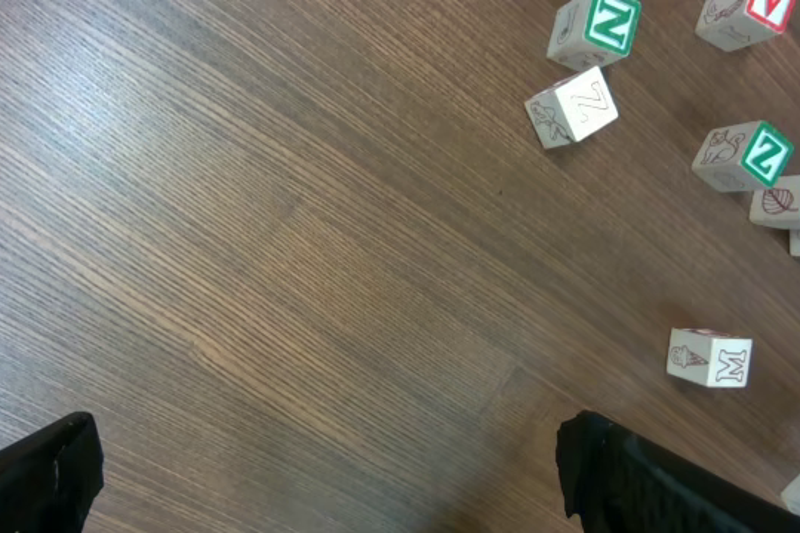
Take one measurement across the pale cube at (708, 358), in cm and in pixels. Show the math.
Physical size ≈ 3.4 cm
Edges: (704, 386), (713, 330)
Apparent size = √((713 − 704)² + (386 − 330)²) = 57 px
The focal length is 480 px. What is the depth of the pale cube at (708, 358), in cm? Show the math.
Depth = focal length × physical size / apparent size = 480 × 3.4 / 57 = 28.6 cm
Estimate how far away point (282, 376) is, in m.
0.260
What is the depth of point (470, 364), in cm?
28.3
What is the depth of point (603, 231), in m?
0.294
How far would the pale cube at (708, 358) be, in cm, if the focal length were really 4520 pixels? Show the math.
Depth = focal length × physical size / apparent size = 4520 × 3.4 / 57 = 269.6 cm
